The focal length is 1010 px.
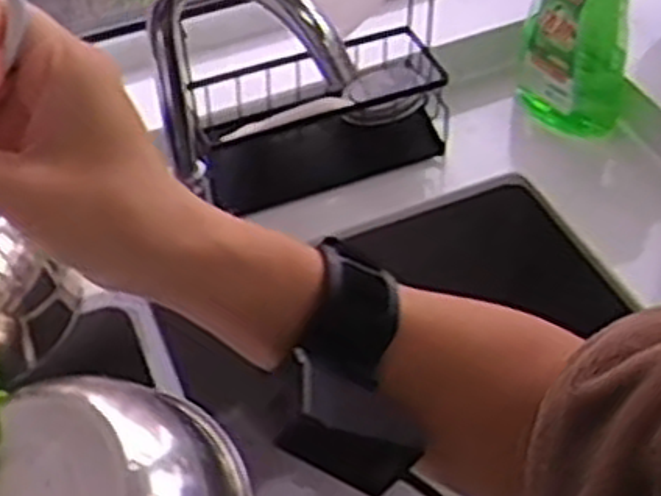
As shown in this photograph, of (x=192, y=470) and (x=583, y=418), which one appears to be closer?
(x=583, y=418)

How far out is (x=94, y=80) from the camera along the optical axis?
1.120 feet

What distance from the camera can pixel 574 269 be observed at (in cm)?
97.1

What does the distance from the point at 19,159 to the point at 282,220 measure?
2.042 feet

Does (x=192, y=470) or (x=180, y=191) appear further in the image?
(x=192, y=470)

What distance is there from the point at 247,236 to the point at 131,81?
647 mm

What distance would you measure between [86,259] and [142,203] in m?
0.028

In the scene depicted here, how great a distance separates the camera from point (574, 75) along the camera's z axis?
0.926m

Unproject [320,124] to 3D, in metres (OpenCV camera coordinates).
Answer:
(-0.009, -0.115, 0.927)

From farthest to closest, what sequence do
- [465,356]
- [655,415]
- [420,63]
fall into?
[420,63] > [465,356] > [655,415]

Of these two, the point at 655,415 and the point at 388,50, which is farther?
the point at 388,50

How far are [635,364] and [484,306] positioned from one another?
91mm

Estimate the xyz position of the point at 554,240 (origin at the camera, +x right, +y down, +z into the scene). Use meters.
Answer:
(0.210, -0.007, 0.957)

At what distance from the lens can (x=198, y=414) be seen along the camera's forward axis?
0.753 metres

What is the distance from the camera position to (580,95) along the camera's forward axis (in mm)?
946

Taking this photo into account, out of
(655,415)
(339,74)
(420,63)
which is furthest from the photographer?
(420,63)

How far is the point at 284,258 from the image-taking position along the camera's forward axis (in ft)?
1.213

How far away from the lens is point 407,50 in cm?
96.7

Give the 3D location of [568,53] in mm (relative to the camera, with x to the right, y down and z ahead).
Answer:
(215, -176, 914)

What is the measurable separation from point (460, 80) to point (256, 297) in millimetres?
737

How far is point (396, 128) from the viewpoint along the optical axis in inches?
37.10

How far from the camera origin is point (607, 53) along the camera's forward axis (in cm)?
91.8

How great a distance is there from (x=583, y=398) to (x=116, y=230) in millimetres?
169
